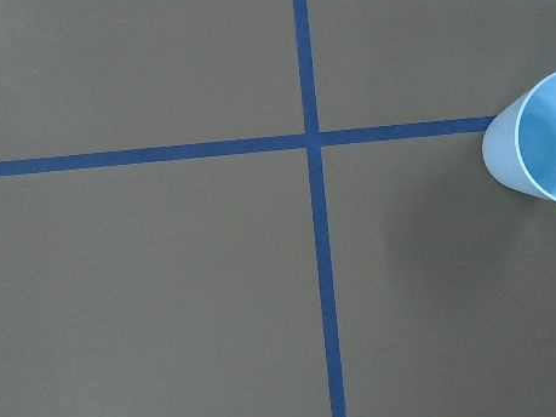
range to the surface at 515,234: 39.3 cm.
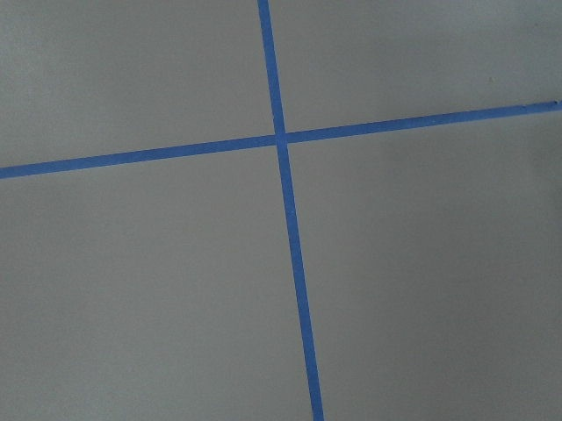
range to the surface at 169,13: 38.3 cm.
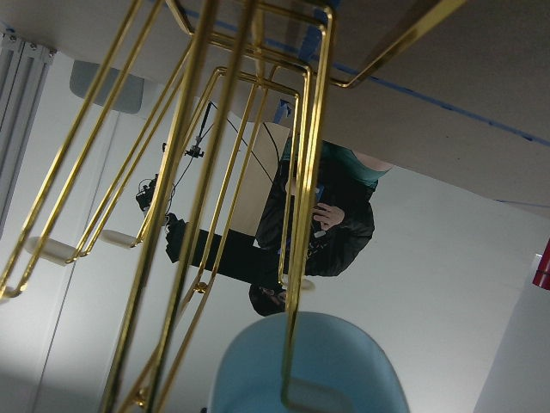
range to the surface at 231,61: 13.2 cm.
